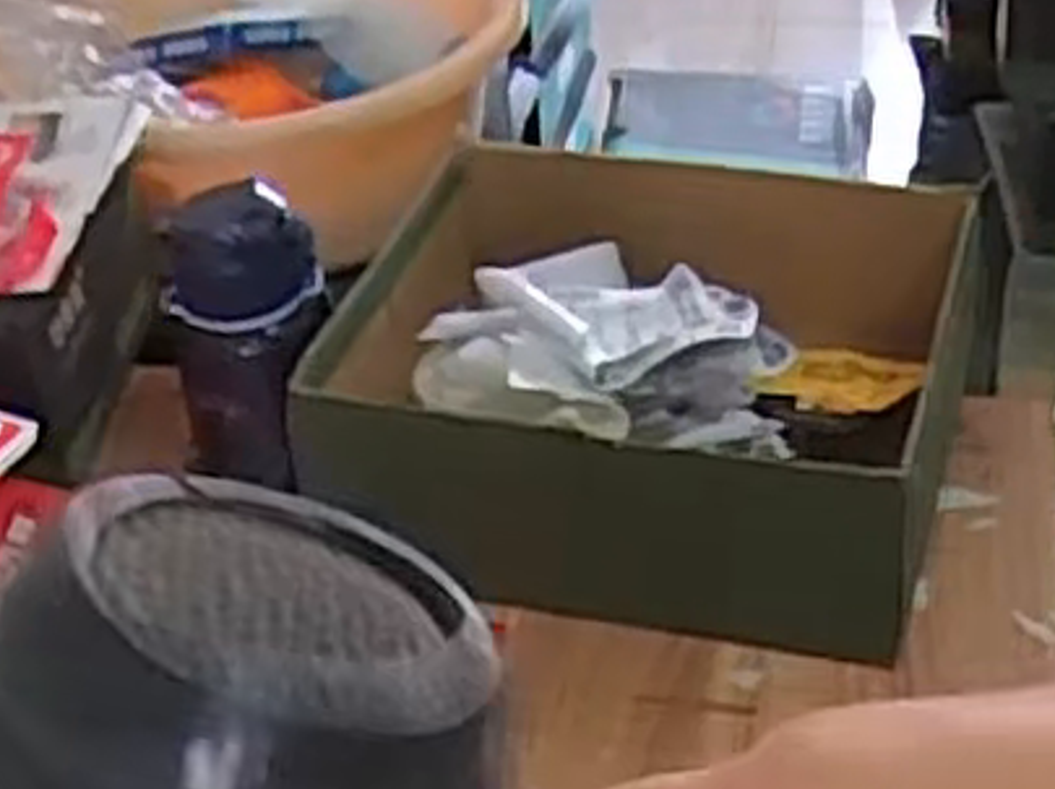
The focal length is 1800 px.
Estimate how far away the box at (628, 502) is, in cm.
100.9
